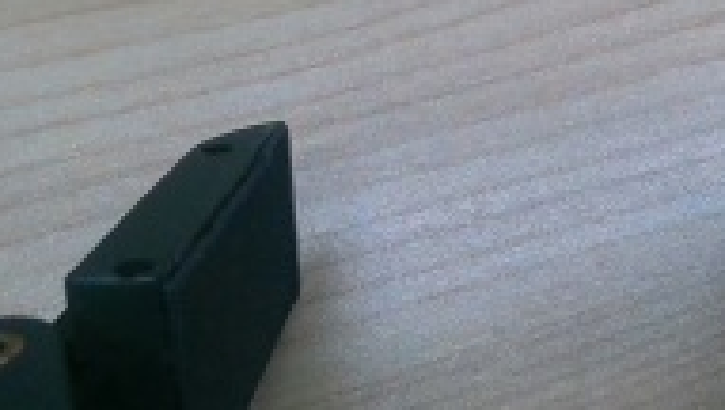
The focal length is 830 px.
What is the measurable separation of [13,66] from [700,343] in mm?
108

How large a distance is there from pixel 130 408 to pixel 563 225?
0.063 metres

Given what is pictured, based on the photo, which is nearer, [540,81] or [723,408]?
[723,408]

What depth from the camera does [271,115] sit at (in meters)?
0.124

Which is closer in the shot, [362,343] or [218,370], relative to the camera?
[218,370]

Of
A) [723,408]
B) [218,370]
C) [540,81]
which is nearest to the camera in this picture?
[218,370]

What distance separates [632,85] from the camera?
11.9 centimetres

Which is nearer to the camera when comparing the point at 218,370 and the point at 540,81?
the point at 218,370

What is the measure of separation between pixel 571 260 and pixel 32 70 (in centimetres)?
8.6

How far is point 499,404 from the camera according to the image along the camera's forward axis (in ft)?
0.338

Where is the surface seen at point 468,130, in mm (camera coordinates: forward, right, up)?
(119, 16, 11)

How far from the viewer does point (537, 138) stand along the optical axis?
117 millimetres

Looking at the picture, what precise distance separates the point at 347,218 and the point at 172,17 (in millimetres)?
46

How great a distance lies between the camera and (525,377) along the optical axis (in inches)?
4.09

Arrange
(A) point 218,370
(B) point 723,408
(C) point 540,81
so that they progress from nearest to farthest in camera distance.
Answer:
(A) point 218,370 < (B) point 723,408 < (C) point 540,81

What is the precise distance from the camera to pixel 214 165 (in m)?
0.084

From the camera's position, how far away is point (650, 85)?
4.68 inches

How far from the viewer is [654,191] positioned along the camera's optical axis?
0.112m

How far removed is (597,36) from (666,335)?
0.156 ft

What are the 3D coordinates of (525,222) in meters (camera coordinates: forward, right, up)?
(0.112, 0.023, -0.002)

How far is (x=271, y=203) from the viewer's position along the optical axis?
0.087m

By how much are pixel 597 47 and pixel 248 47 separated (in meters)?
0.054

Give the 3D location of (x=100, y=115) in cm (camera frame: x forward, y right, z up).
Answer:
(12.7, -3.8, 1.3)
